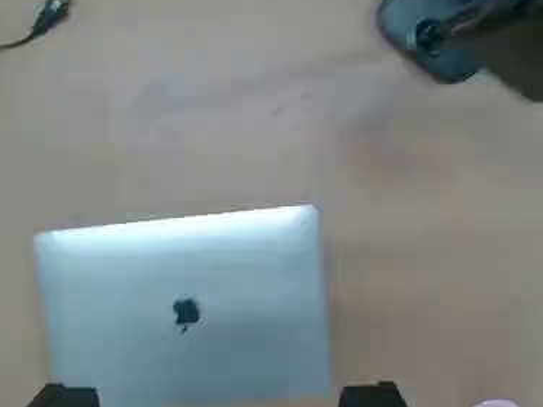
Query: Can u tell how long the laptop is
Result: 304 mm end to end.
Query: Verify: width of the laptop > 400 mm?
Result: No
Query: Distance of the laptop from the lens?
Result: Estimated at 612 mm.
